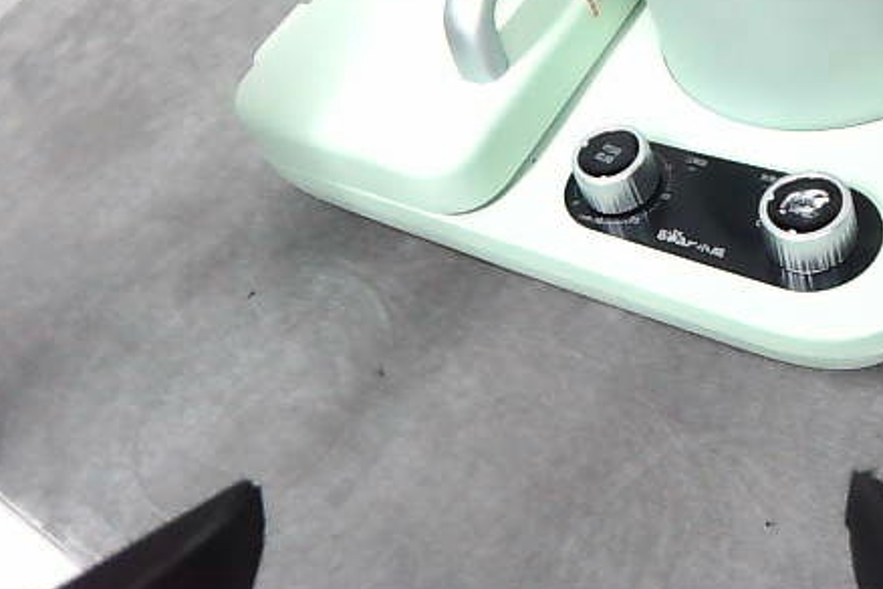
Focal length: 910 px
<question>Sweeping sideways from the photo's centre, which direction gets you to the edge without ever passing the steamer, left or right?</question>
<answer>left</answer>
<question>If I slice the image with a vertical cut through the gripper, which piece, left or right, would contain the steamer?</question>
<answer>right</answer>
